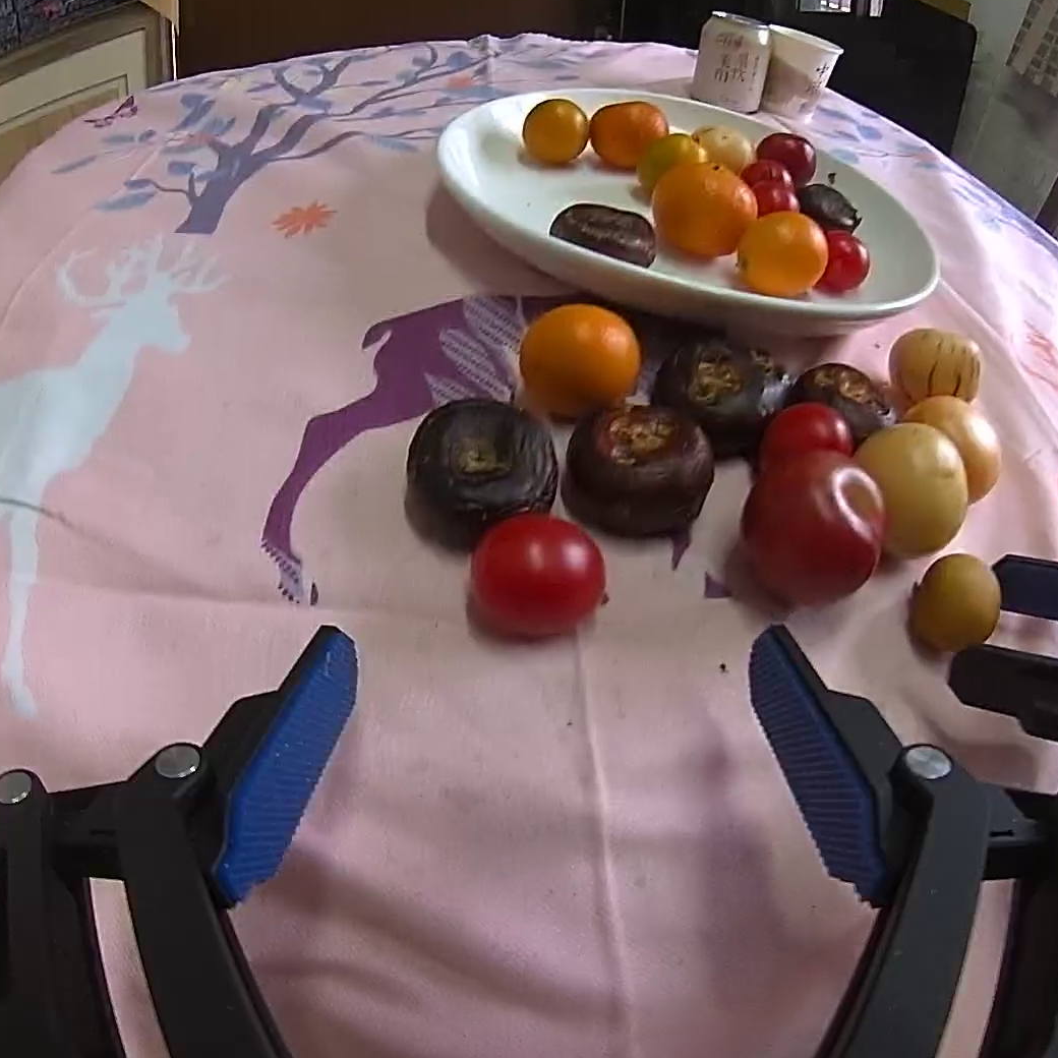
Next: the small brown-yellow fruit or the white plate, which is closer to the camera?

The small brown-yellow fruit

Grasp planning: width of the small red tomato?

0.031m

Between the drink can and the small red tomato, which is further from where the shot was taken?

The drink can

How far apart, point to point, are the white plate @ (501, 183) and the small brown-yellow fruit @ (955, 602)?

0.268m

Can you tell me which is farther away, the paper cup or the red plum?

The paper cup

